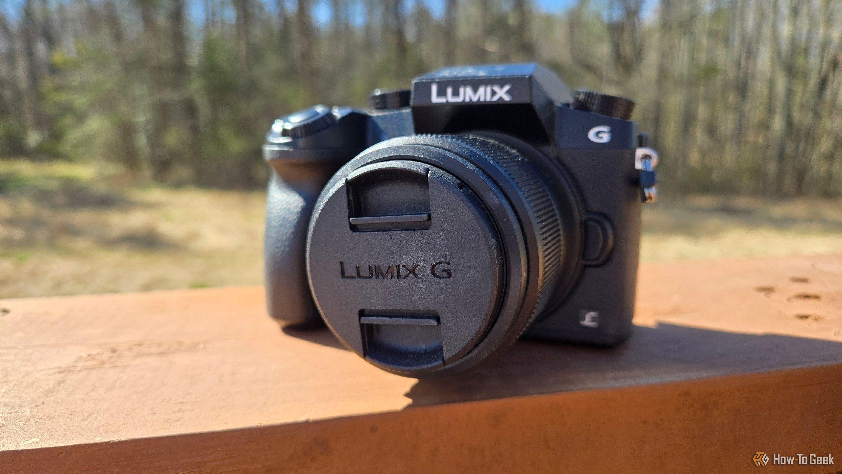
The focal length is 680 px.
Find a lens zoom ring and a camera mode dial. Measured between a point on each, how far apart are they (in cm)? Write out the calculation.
Lens zoom ring: at (535, 207), depth: about 18.8 cm
Camera mode dial: at (603, 104), depth: about 22.4 cm
Gap across the image: about 4.5 cm
Depth gap = 22.4 - 18.8 = 3.6 cm
Total distance = sqrt(gap across the image^2 + depth gap^2) = sqrt(4.5^2 + 3.6^2) = 5.8 cm
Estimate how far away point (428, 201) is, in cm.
18.2
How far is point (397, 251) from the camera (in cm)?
18.1
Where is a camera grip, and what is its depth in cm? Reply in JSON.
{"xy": [290, 238], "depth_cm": 24.3}
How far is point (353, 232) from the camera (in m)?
0.186
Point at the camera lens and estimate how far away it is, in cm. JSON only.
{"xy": [433, 251], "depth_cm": 17.8}
